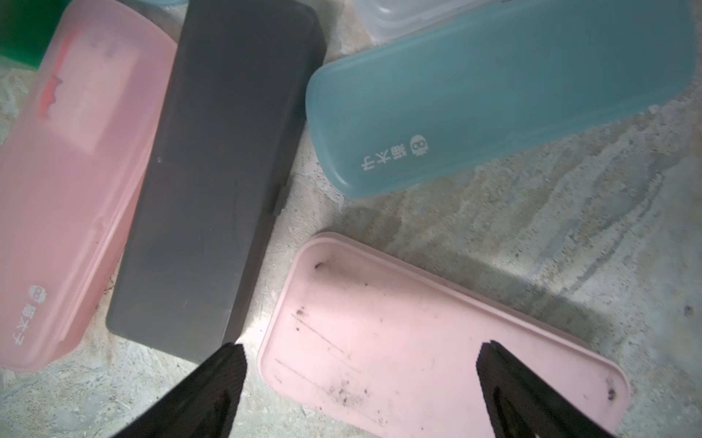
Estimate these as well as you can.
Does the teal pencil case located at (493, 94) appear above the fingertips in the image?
Yes.
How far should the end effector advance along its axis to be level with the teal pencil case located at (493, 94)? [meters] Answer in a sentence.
Looking down the gripper's axis, the fingertips are behind the teal pencil case located at (493, 94) by 0.094 meters.
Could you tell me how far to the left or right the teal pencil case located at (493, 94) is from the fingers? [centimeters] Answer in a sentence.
The left-right offset of the teal pencil case located at (493, 94) with respect to the end effector is 7.9 centimeters to the right.
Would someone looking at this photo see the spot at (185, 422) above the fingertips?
No.
